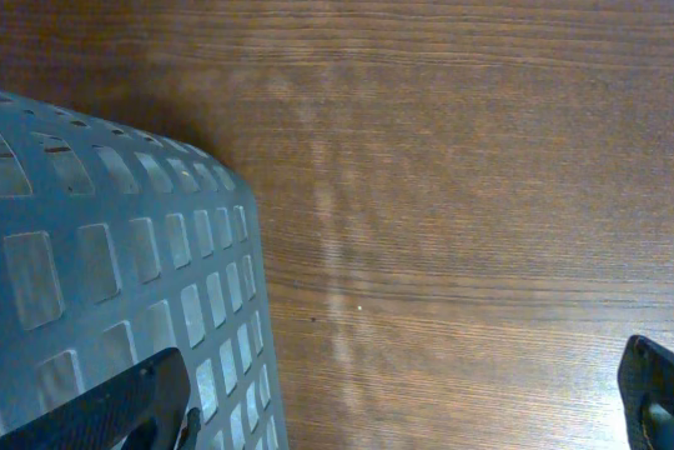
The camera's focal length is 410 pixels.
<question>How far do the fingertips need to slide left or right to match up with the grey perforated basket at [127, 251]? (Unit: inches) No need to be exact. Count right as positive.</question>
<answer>-4</answer>
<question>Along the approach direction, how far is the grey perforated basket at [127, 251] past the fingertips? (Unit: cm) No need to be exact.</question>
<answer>6</answer>
